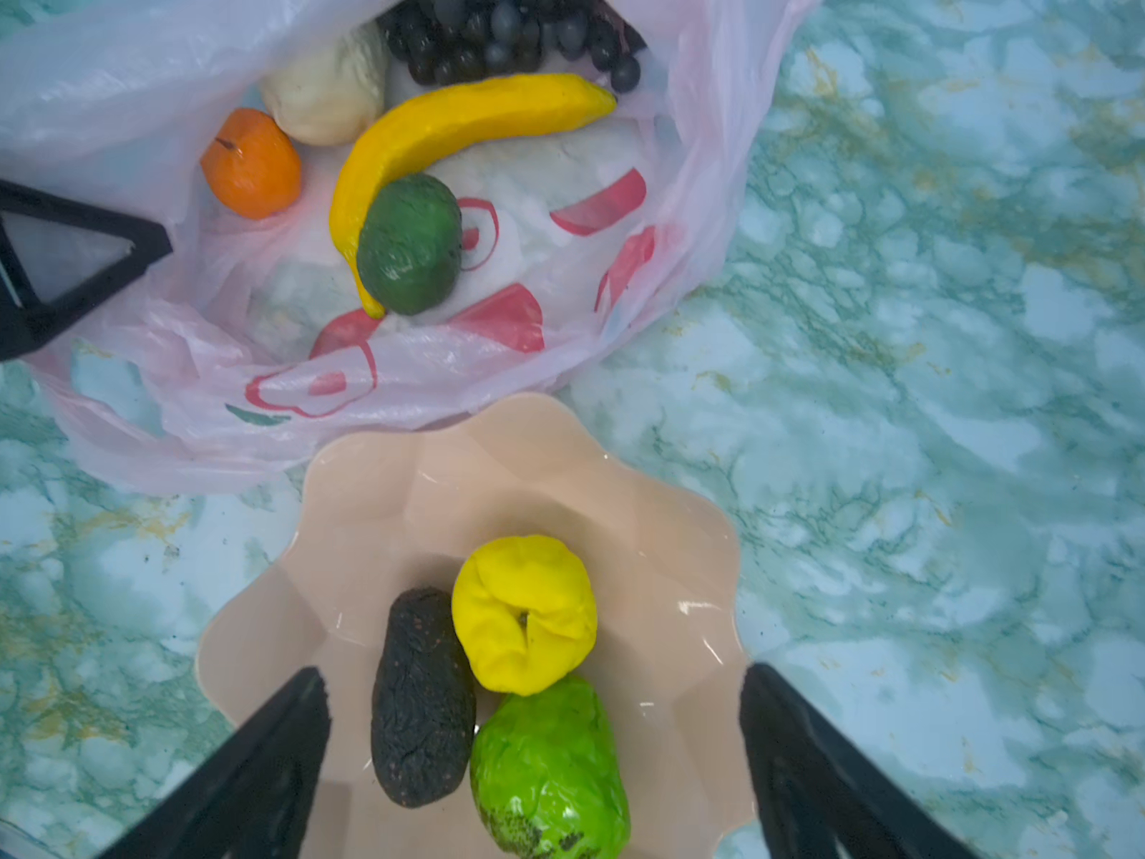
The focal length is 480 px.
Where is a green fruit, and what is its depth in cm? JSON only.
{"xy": [544, 759], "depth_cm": 19.5}
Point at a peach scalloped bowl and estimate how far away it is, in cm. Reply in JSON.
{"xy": [410, 499], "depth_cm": 24.3}
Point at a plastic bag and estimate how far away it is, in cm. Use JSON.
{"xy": [601, 212], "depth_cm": 30.1}
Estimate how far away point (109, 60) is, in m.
0.18
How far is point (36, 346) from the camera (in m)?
0.19
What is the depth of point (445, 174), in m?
0.30
